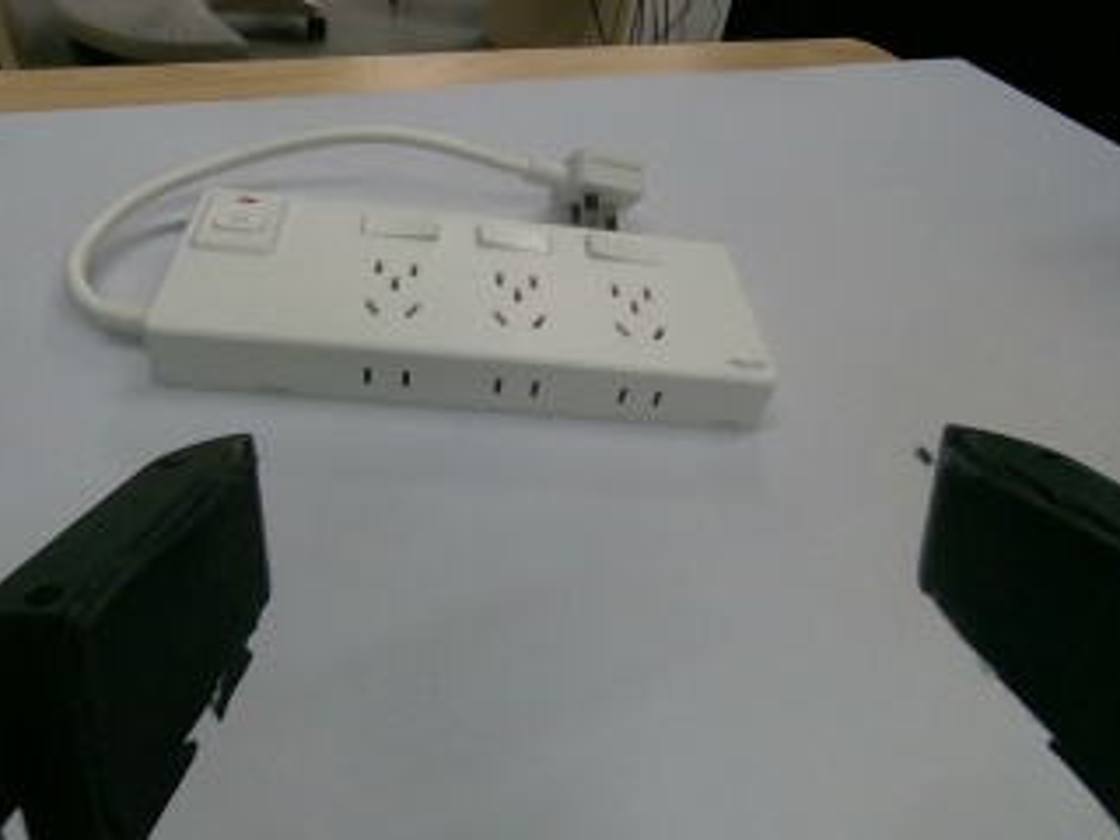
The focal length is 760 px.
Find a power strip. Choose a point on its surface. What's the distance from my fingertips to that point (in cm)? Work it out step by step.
Where the fingertips would meet: at (583, 463), depth ≈ 11.2 cm
Power strip: at (348, 302), depth ≈ 25.9 cm
Ahead = object depth - fingertip depth = 25.9 - 11.2 = 14.7 cm
Right of the fingertips ≈ -6.6 cm
Down from the fingertips ≈ -4.6 cm
Distance = √(ahead² + right² + down²) = √(14.7² + (-6.6)² + (-4.6)²) = 16.8 cm
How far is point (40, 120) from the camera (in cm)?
35.3
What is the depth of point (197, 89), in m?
0.45
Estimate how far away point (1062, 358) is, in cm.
34.9
